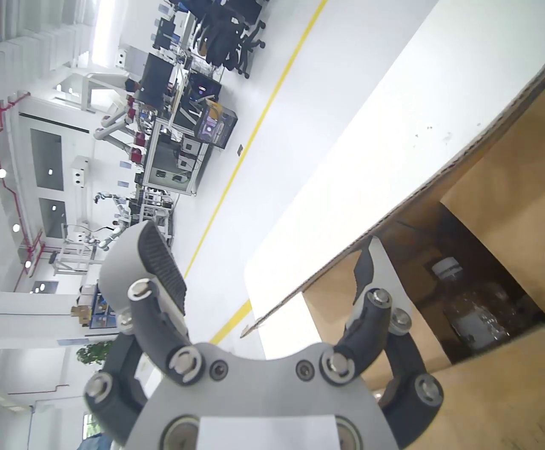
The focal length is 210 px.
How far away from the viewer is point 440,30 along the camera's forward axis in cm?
30.3

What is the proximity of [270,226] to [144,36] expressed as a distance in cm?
526.3

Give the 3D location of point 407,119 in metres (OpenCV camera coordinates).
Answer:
(0.251, -0.189, 0.344)

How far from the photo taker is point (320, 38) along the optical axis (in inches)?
58.04

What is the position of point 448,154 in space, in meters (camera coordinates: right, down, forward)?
(0.275, -0.108, 0.289)

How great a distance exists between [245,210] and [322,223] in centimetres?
164.2

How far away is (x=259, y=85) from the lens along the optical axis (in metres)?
2.198

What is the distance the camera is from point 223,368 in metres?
0.060

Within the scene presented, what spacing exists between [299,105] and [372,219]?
1.527 m

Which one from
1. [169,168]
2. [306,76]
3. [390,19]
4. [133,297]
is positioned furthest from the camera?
[169,168]

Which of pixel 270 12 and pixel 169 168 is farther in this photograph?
pixel 169 168

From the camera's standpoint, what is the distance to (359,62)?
115.8 cm

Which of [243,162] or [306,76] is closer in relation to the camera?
[306,76]

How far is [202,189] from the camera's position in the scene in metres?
3.395

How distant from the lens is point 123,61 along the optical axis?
422.6 cm

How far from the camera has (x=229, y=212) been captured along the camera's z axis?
237.3 centimetres

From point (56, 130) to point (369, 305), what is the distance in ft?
24.793

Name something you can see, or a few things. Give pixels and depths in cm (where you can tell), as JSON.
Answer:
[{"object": "clear bottle", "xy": [471, 306]}, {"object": "box", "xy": [490, 405]}, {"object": "white cap", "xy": [446, 268], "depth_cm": 24.1}, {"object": "worktop", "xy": [362, 149], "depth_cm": 41.2}]
